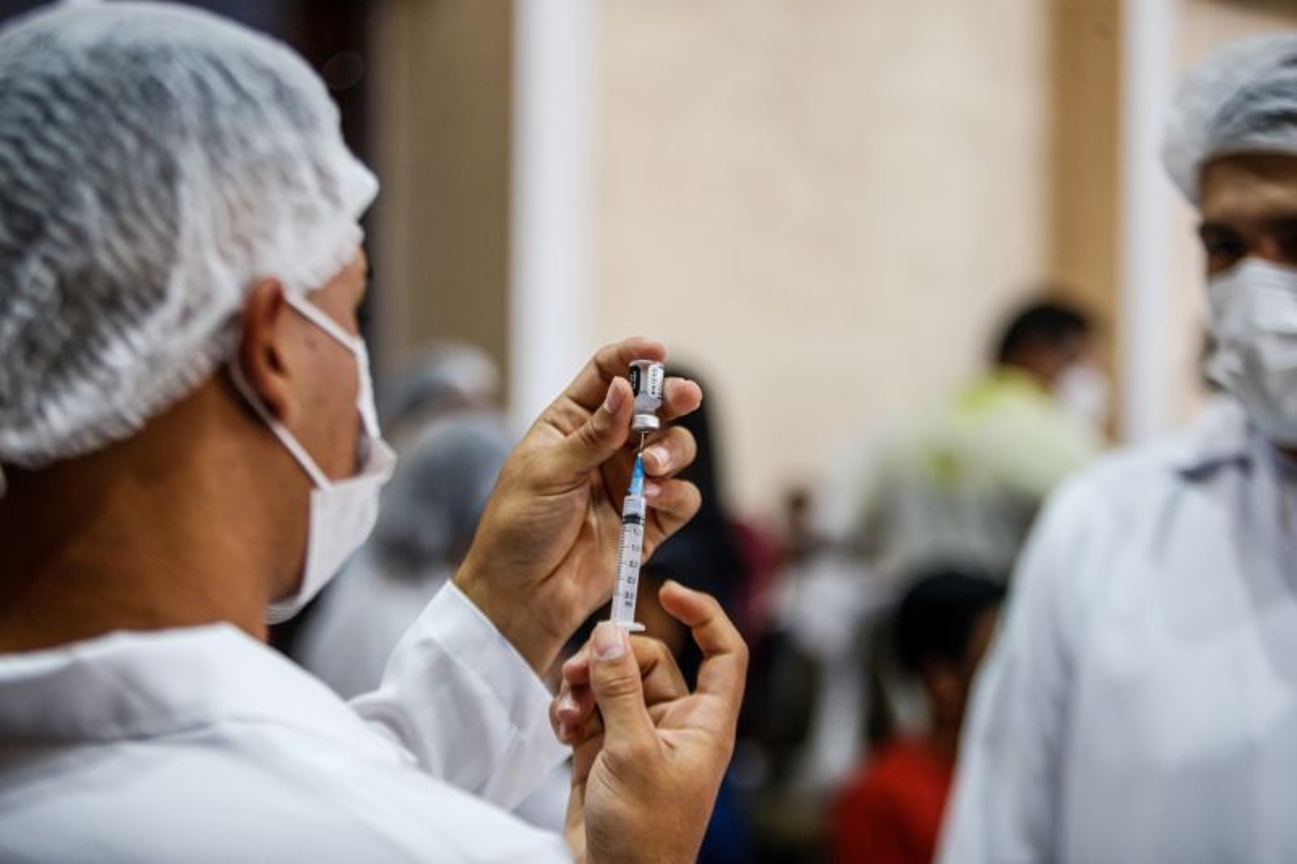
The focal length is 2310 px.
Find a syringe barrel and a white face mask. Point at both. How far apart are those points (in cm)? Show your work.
Syringe barrel: pixel (629, 560), depth ≈ 111.4 cm
White face mask: pixel (328, 495), depth ≈ 113.7 cm
Gap across the image ≈ 15.1 cm
Depth gap = 113.7 - 111.4 = 2.3 cm
Total distance = √(gap across the image² + depth gap²) = √(15.1² + 2.3²) = 15.3 cm
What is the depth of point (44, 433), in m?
1.037
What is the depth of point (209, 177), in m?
1.050
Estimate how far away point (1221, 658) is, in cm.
144.3
